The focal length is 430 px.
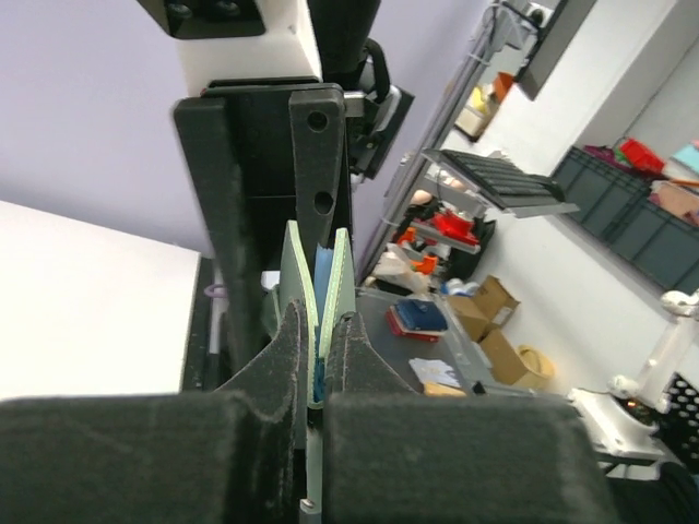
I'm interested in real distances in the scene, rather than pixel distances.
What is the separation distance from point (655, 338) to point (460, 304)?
108.6cm

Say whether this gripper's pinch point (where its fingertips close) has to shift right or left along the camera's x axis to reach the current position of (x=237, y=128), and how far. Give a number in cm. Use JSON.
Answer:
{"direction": "left", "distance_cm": 4.2}

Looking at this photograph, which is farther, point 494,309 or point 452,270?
point 452,270

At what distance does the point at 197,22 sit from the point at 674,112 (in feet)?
10.129

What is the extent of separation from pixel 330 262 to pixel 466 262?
3205 millimetres

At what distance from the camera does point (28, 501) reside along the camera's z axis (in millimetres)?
29

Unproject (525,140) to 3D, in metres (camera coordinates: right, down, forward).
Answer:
(1.240, -0.909, 3.038)

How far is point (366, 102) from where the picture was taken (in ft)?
1.026

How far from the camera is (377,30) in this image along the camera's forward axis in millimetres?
683

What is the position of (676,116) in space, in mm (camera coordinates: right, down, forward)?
(1860, -867, 2425)

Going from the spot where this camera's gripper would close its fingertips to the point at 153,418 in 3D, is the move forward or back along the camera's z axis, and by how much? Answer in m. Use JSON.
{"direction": "back", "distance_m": 0.116}

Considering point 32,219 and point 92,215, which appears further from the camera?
point 92,215

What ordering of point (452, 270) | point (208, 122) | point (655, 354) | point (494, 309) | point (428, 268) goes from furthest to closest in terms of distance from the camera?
point (452, 270)
point (494, 309)
point (428, 268)
point (655, 354)
point (208, 122)

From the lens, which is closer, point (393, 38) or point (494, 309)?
point (393, 38)

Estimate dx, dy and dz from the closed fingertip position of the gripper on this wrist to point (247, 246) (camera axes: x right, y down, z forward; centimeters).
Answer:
(-3.9, -2.8, 3.5)

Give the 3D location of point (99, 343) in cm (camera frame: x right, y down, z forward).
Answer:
(-33.0, 9.9, 55.4)

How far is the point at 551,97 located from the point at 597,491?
3403 millimetres

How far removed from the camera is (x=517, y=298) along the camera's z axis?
2805 millimetres

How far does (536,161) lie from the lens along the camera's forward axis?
2.896m

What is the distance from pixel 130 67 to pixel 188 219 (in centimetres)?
27.1

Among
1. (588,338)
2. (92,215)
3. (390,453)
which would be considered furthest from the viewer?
(588,338)

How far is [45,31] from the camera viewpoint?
602 millimetres

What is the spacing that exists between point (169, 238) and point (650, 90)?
2934mm

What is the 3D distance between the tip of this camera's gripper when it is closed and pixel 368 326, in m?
0.721

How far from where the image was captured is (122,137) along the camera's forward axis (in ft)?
2.299

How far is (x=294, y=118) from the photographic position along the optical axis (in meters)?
0.166

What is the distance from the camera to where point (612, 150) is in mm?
2598
